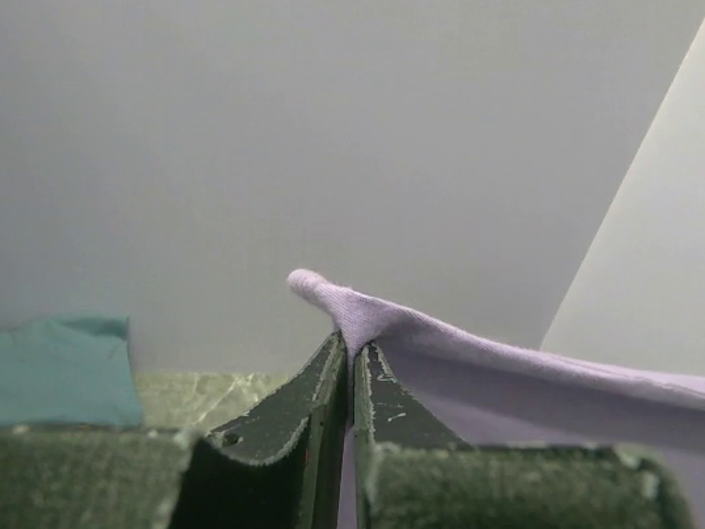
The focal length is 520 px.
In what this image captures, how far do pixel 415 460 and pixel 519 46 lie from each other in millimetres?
961

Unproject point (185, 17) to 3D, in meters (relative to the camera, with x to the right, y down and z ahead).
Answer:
(-0.225, -0.333, 0.711)

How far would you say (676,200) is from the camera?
95.3 centimetres

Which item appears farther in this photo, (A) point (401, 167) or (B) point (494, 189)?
(B) point (494, 189)

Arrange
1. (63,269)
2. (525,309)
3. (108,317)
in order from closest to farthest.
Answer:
(63,269)
(108,317)
(525,309)

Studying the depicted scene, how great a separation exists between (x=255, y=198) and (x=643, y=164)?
2.555ft

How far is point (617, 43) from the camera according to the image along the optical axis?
0.919 meters

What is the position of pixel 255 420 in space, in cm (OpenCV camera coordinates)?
(-1.6, 2.6, 8.4)

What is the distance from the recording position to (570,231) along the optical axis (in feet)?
3.599

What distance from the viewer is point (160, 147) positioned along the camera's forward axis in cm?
77.9

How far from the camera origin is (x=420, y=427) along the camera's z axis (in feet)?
0.264

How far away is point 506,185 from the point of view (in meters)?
0.992

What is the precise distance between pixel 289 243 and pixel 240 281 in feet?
0.360

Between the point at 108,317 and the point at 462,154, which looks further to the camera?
the point at 462,154

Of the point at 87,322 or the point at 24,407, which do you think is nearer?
the point at 24,407

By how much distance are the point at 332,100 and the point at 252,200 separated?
0.206 meters

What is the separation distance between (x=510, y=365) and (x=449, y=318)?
0.948 metres

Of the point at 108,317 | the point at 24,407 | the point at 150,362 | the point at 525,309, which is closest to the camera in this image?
the point at 24,407

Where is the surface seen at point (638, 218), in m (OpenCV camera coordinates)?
(0.583, -0.094, 1.023)

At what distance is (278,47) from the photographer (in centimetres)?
76.2

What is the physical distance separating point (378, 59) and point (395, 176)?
0.197 metres

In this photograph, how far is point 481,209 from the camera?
3.281ft

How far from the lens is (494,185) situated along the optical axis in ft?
3.232
